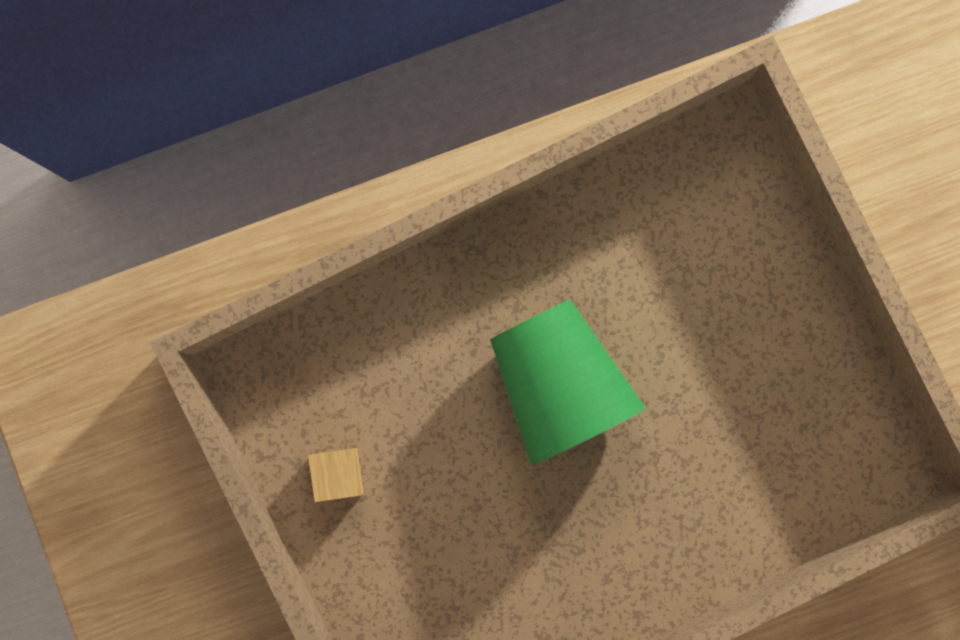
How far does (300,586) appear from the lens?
1.40 meters

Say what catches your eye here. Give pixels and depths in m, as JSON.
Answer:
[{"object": "cube", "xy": [335, 474], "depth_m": 1.410}]

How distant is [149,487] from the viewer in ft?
4.72

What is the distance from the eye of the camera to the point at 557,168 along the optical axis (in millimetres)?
1401

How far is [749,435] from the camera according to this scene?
56.67 inches

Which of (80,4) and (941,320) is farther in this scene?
(80,4)

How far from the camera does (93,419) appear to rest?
144.2 centimetres

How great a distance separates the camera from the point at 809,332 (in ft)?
4.73

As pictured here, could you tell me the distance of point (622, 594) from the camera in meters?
1.44

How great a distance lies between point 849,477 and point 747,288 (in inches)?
5.10

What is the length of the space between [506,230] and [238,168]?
33.49 inches

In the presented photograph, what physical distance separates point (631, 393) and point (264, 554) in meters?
0.23

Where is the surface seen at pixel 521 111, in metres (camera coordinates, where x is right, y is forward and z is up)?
(0.039, 2.256, 0.197)

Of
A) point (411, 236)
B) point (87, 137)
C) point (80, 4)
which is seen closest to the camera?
point (411, 236)

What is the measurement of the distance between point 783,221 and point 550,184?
143 millimetres

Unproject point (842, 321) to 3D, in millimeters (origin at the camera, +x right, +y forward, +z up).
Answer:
(219, 1442, -1)

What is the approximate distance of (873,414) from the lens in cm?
144.0
